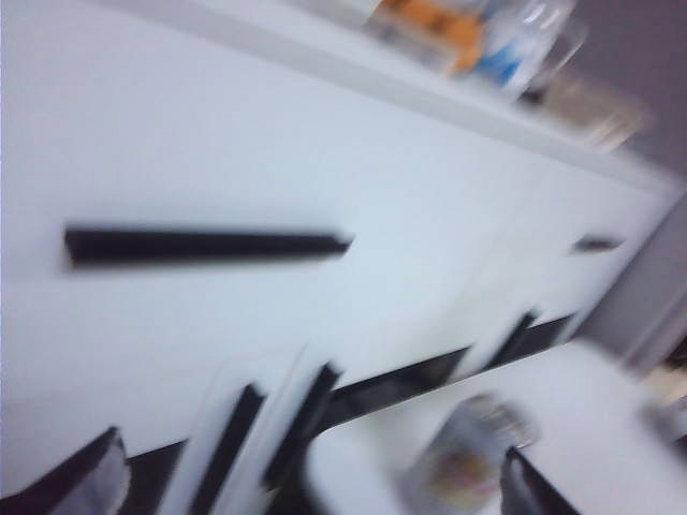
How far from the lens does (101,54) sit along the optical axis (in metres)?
0.16

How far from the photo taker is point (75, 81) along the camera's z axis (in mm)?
162

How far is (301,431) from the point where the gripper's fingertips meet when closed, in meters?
0.34

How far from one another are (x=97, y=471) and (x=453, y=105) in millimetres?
273

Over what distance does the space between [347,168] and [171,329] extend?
0.422ft

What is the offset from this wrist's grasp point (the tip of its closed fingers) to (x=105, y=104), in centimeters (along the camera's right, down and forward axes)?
(-7.7, -9.2, 7.7)

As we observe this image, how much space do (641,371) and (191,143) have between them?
0.97 m

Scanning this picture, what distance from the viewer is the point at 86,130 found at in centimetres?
17.3

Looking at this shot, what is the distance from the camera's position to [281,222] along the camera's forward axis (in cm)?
26.4

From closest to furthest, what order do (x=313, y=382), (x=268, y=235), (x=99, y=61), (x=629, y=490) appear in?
1. (x=99, y=61)
2. (x=268, y=235)
3. (x=313, y=382)
4. (x=629, y=490)

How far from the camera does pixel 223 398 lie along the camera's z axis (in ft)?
1.08

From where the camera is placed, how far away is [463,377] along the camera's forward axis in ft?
2.23

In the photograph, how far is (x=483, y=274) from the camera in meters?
0.50

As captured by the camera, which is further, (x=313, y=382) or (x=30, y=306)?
(x=313, y=382)

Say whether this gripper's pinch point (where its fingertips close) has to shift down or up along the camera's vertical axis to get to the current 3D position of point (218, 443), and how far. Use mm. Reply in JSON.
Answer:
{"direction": "down", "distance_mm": 96}

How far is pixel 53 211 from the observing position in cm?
18.2

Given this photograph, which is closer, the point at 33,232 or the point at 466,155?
the point at 33,232

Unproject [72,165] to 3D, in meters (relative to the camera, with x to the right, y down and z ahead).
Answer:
(-0.101, -0.034, 0.177)

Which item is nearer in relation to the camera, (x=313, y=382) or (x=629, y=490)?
(x=313, y=382)

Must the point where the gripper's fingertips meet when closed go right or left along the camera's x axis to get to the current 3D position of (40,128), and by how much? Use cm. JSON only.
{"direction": "left", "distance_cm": 9.5}

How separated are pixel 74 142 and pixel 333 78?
4.48 inches

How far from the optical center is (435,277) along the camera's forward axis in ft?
1.41

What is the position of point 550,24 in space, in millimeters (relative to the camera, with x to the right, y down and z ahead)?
(196, -233, 486)

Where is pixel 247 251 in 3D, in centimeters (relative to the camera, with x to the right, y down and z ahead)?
(-5.2, -0.4, 24.1)

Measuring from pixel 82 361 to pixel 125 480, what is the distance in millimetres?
161

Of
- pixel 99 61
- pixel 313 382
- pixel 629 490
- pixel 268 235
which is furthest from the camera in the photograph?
pixel 629 490

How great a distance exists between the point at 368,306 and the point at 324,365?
6.1 centimetres
